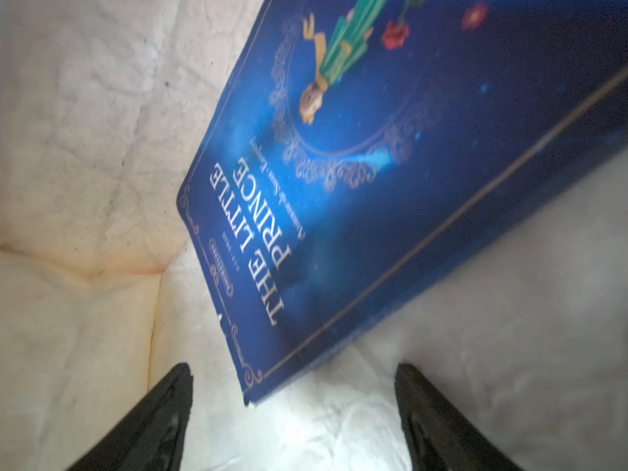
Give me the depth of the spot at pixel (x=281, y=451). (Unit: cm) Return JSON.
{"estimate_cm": 12.2}
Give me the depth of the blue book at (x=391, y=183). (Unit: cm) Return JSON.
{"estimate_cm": 8.8}
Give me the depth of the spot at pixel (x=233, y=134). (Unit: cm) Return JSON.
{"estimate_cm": 13.9}
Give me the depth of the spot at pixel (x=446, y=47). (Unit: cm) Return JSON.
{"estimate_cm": 7.6}
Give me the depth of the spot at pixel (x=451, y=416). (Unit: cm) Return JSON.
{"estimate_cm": 7.3}
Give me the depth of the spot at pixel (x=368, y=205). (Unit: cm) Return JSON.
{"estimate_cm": 9.3}
